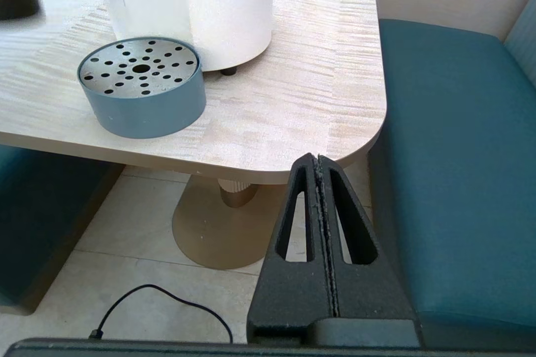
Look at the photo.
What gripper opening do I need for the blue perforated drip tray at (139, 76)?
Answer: 11.1 cm
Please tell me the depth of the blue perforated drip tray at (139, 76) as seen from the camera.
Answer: 32.1 cm
